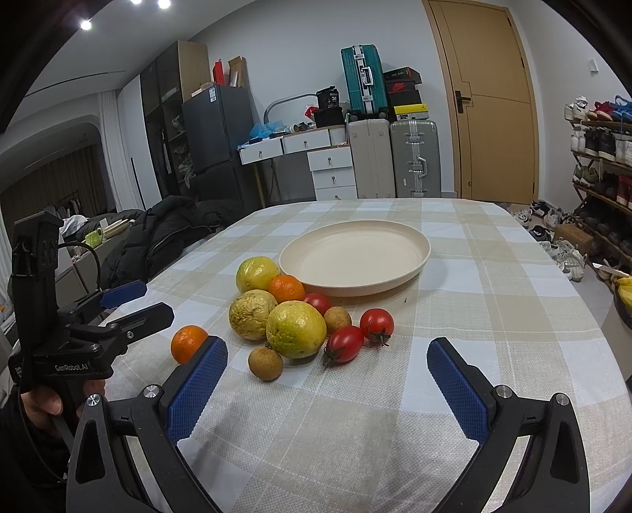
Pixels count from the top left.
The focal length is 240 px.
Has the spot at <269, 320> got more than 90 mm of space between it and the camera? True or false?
true
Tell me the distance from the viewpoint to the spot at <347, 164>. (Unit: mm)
2030 mm
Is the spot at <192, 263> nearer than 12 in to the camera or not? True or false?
false
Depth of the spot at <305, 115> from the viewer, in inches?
91.8 in
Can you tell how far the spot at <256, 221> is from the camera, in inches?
24.5 in
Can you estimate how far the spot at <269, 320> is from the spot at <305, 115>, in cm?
281.5 cm
